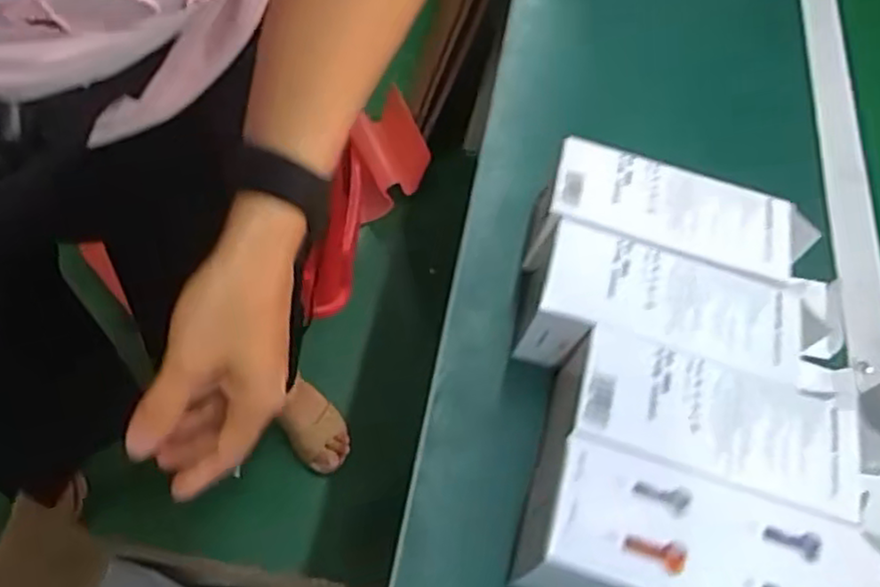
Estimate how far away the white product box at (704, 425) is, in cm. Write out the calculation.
Edges: (564, 364), (861, 464)
Actual size: about 19.2 cm
Size in the image = sqrt((861 - 564)^2 + (464 - 364)^2) = 313 px
Focal length: about 690 px
Distance from the camera = focal length * actual size / size in the image = 690 * 19.2 / 313 = 42.3 cm
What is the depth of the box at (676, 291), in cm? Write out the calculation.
Edges: (524, 289), (803, 341)
Actual size: about 18.9 cm
Size in the image = sqrt((803 - 524)^2 + (341 - 289)^2) = 284 px
Distance from the camera = focal length * actual size / size in the image = 690 * 18.9 / 284 = 45.9 cm
